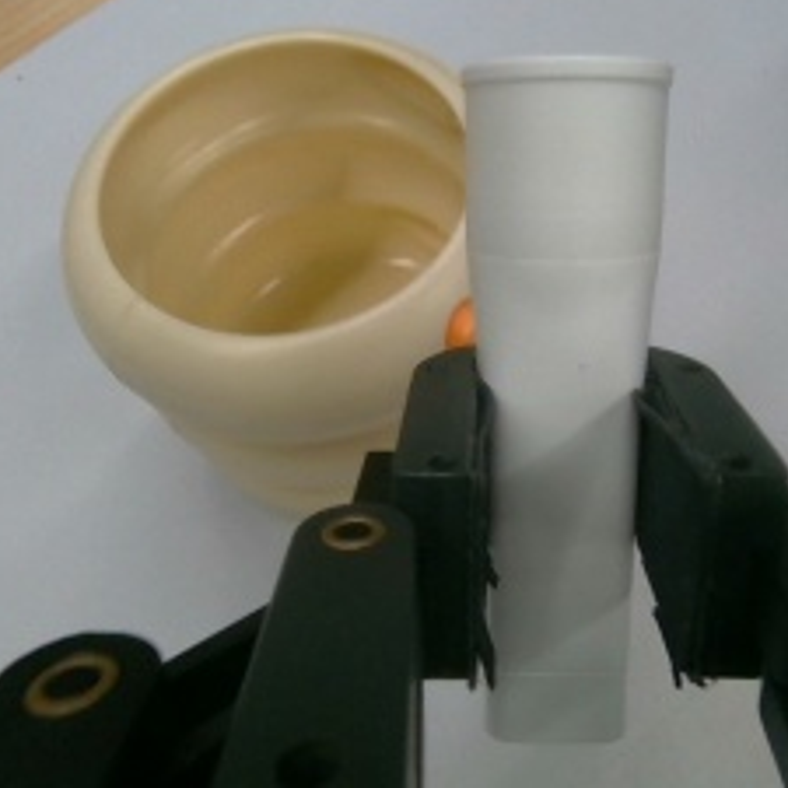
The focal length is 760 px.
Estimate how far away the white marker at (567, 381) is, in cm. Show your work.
Real span ≈ 8.2 cm
Edges: (567, 57), (567, 740)
Apparent span = 740 - 57 = 683 px
Distance from the camera = focal length * real span / apparent span = 760 * 8.2 / 683 = 9.1 cm
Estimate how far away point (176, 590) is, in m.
0.218
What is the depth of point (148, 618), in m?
0.215
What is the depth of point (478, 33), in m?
0.315
